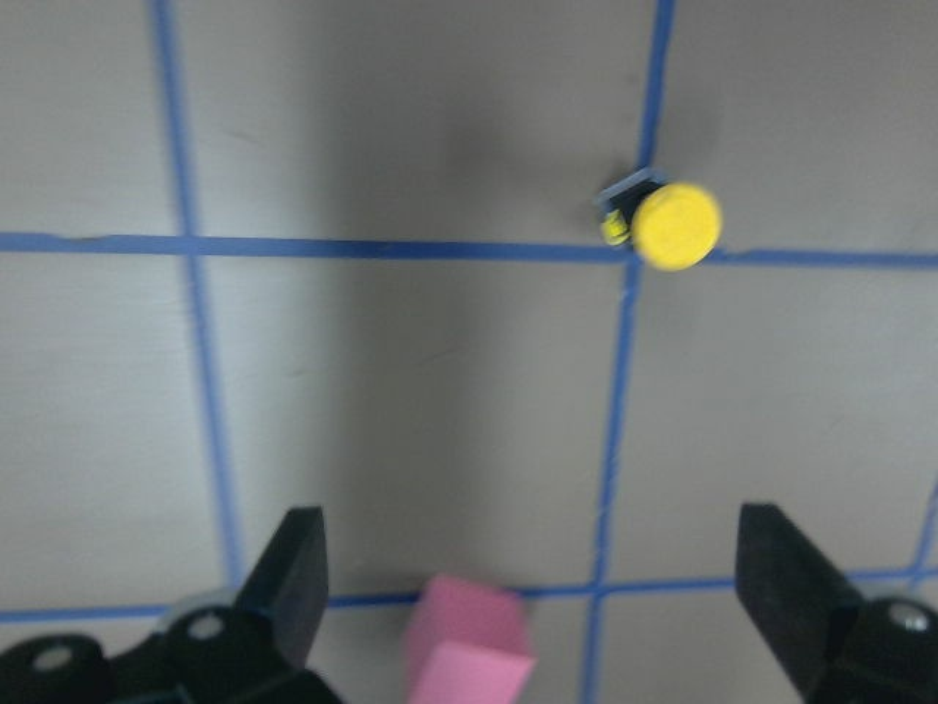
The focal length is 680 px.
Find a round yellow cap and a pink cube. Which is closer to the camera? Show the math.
Round yellow cap: pixel (679, 220), depth: about 31.5 cm
Pink cube: pixel (471, 656), depth: about 39.1 cm
Depths: 31.5 < 39.1
Closer: round yellow cap
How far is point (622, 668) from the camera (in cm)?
47.0
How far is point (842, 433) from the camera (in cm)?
42.3
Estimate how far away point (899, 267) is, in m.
0.389
